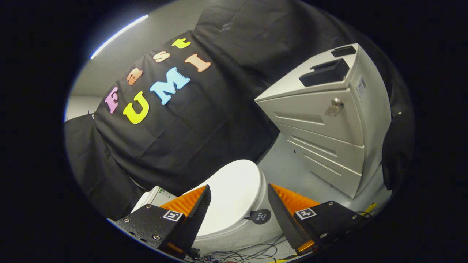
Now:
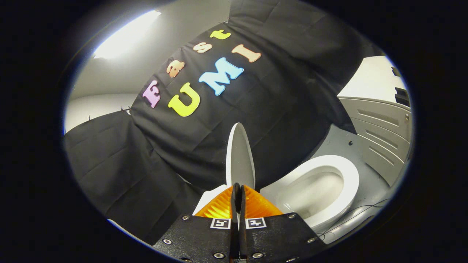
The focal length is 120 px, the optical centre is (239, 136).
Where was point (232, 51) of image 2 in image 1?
[185, 61]
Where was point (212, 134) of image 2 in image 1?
[157, 142]
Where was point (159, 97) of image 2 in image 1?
[117, 104]
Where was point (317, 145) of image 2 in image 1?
[263, 153]
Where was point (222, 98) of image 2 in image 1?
[168, 107]
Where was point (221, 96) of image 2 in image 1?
[166, 105]
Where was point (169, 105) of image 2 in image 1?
[124, 112]
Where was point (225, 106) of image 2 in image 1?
[170, 115]
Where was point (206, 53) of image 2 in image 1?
[162, 62]
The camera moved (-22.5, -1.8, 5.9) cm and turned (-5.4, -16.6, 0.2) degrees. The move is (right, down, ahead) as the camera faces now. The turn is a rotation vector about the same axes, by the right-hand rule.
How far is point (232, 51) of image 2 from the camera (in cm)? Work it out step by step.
In image 1: (185, 61)
Lens distortion: too large to triangulate
Depth by eye ~ 90.6 cm
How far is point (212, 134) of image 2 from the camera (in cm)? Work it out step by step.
In image 1: (157, 142)
Lens distortion: too large to triangulate
Depth by eye ~ 104.0 cm
